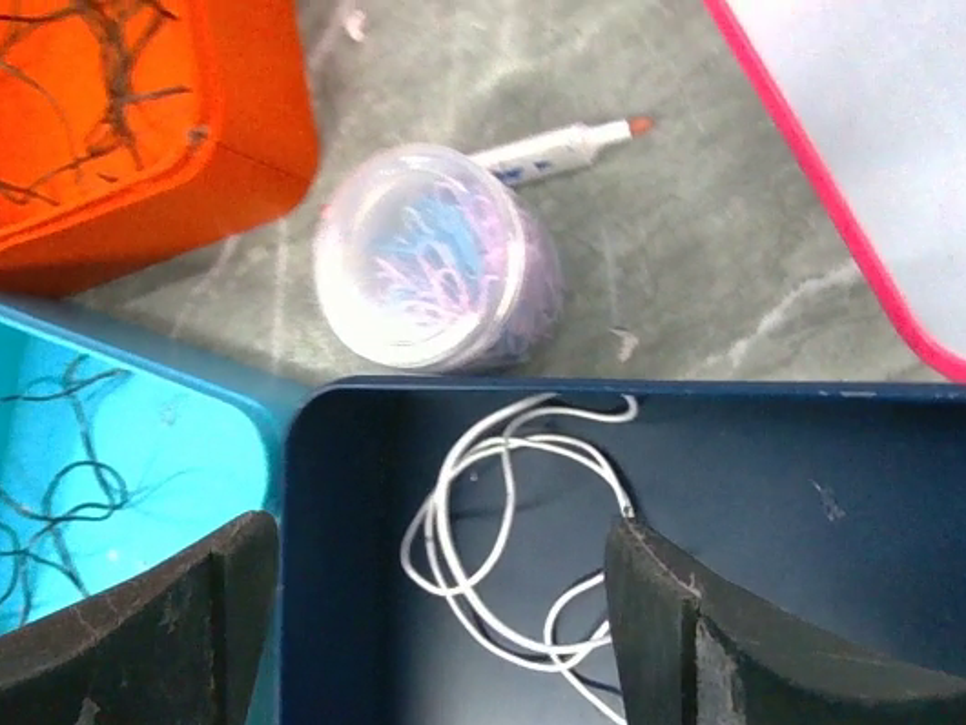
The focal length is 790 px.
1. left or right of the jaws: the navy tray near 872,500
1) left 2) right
2
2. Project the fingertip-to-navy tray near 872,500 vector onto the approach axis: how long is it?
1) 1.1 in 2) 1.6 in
2
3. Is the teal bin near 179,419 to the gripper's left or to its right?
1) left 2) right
1
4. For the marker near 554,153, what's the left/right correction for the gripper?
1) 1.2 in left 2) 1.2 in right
2
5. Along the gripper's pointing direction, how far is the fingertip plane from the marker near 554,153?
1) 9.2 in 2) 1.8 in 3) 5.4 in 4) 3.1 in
3
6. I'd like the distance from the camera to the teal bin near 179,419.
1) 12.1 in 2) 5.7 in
1
